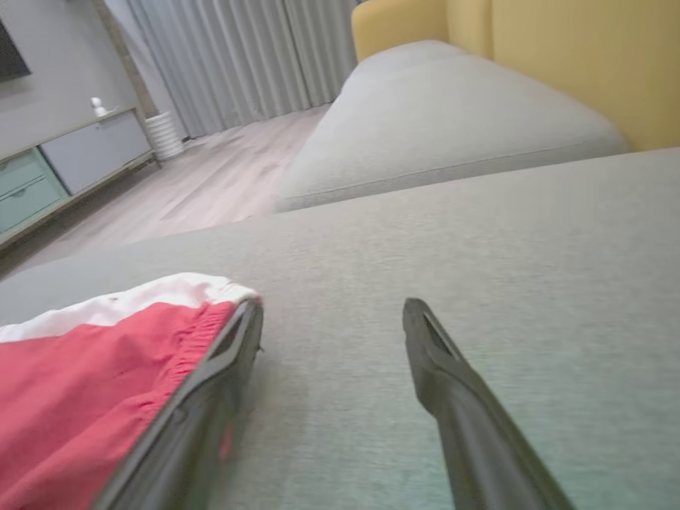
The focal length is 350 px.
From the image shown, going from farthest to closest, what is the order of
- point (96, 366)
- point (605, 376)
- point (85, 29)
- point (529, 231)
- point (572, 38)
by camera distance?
point (85, 29)
point (572, 38)
point (529, 231)
point (96, 366)
point (605, 376)

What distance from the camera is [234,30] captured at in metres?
3.325

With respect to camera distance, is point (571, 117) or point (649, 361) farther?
point (571, 117)

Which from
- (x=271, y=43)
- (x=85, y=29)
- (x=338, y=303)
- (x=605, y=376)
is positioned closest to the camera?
(x=605, y=376)

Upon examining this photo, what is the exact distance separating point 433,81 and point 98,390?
963 millimetres

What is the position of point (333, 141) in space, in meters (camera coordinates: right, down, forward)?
(-0.014, -0.220, 0.699)

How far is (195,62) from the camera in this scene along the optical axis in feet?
11.501

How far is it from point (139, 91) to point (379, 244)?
353.9 centimetres

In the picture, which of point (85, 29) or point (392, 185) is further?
point (85, 29)

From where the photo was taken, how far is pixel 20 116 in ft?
7.127

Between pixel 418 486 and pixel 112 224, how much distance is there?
223.1 cm

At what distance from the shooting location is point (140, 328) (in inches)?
7.50

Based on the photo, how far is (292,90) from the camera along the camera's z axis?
3527mm

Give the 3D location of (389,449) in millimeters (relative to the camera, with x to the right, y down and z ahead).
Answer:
(21, 83, 144)

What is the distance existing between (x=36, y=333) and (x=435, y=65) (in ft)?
3.952

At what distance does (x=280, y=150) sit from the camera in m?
2.338

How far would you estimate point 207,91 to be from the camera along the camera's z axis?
3.639 metres

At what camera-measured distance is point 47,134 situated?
7.641 feet

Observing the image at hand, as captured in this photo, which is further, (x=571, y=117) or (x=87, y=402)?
(x=571, y=117)

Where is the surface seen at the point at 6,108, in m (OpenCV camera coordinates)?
(-2.076, -0.922, 2.090)

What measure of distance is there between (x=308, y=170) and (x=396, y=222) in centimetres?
35.1

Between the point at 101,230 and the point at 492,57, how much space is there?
2043 millimetres

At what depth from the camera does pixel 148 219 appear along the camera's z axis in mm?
1827
